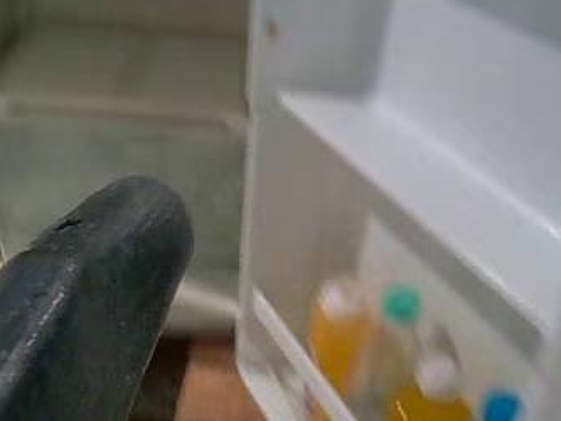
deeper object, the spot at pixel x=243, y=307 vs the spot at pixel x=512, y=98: The spot at pixel x=243, y=307
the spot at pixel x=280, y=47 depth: 0.522 m
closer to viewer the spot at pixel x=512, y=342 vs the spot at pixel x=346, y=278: The spot at pixel x=512, y=342
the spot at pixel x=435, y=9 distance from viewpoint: 0.463 m
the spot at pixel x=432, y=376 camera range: 0.483 m
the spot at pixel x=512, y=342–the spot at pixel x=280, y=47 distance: 0.275 m
